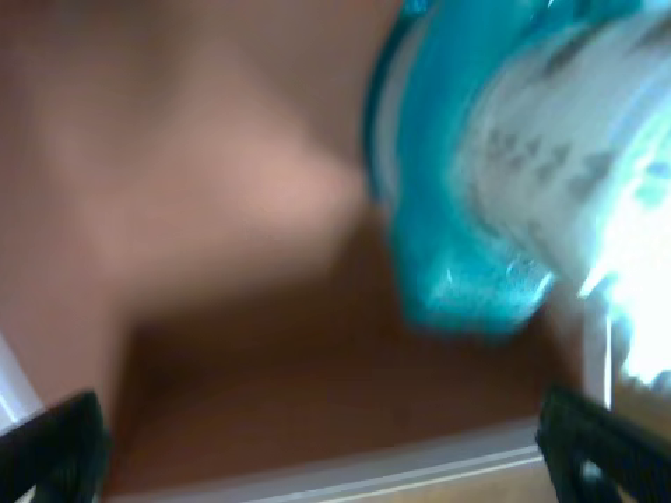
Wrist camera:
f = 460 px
Measured from the camera, point (204, 369) is two hundred forty-two millimetres away.
Looking through the camera, point (53, 187) is about two hundred nine millimetres away.
Checking point (399, 48) against point (379, 481), the one with less depth is point (379, 481).
The camera depth at point (309, 139) is two hundred one millimetres.
The distance from point (309, 139) to point (399, 48) is fifty-two millimetres.
From the lens, point (150, 81) is about one hundred ninety-two millimetres away.
